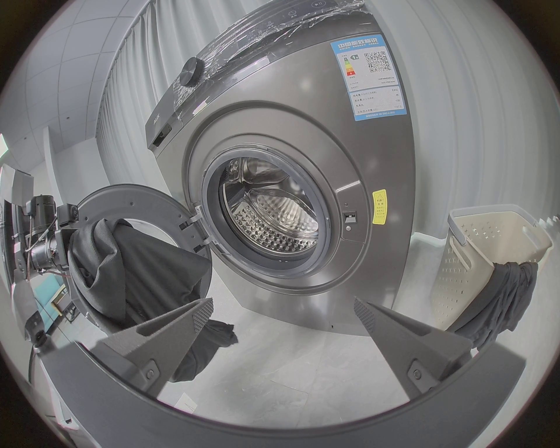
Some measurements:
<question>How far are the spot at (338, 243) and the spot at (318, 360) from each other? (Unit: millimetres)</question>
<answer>The distance is about 444 millimetres.</answer>
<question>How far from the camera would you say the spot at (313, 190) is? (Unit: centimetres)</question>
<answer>Approximately 23.6 centimetres.</answer>
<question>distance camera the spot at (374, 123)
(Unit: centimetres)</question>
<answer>Estimated at 14.7 centimetres.</answer>
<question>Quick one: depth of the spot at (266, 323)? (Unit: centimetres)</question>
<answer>Approximately 57.6 centimetres.</answer>
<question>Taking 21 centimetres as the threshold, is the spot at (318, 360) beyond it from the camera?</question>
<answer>yes</answer>
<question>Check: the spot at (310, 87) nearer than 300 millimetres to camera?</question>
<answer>yes</answer>
